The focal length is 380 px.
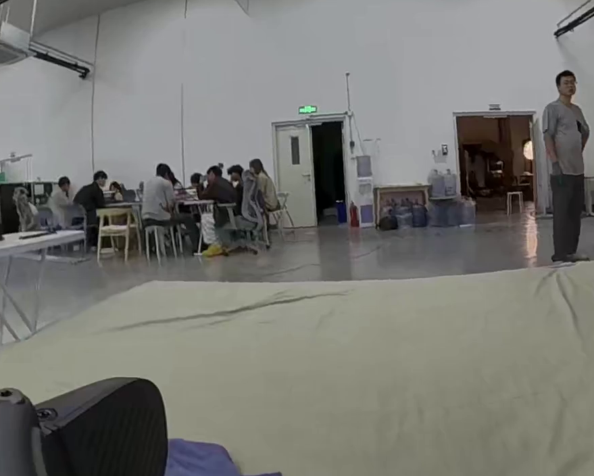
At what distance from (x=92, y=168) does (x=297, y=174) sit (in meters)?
4.767

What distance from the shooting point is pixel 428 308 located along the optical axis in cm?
104.1

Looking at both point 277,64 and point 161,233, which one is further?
point 277,64

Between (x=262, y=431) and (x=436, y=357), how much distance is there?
388 millimetres

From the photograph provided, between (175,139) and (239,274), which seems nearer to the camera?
(239,274)

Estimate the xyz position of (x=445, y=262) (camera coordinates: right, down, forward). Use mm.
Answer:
(1528, 272, 3786)

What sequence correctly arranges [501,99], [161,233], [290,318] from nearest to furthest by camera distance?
[290,318] < [161,233] < [501,99]

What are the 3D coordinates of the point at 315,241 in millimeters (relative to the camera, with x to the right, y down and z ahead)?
(277, 48, 5940)

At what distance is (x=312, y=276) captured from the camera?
372.6 centimetres

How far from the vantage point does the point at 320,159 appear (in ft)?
24.428

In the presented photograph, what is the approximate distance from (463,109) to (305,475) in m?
7.231

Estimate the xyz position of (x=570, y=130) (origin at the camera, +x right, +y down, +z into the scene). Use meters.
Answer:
(2.286, -0.879, 2.589)

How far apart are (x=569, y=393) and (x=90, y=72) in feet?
32.596

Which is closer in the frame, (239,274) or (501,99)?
(239,274)

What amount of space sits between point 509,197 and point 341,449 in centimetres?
777.2

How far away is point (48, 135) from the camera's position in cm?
823.0

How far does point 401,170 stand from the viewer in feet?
22.394

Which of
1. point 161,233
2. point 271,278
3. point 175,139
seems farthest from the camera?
point 175,139

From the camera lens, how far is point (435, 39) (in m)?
6.308

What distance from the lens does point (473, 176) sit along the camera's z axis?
723.5cm

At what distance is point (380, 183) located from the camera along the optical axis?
6.932 m

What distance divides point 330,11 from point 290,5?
0.832 meters

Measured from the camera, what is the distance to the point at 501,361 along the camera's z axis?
2.191 feet
